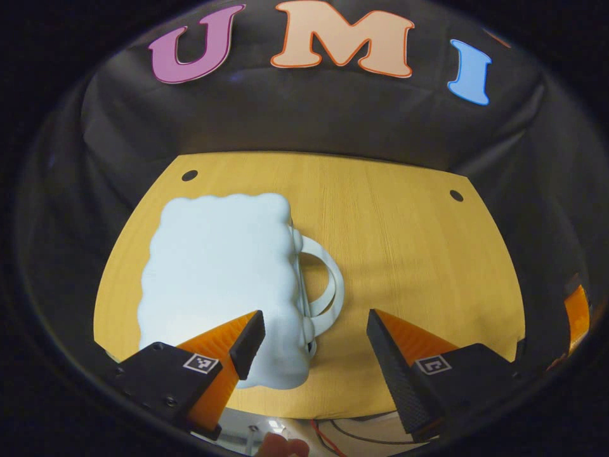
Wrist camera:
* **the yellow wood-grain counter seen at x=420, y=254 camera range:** 39.0 cm
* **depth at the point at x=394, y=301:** 32.7 cm
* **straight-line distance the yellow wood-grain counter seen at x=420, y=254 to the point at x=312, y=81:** 52.8 cm
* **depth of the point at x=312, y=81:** 37.1 cm
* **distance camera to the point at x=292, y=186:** 50.7 cm
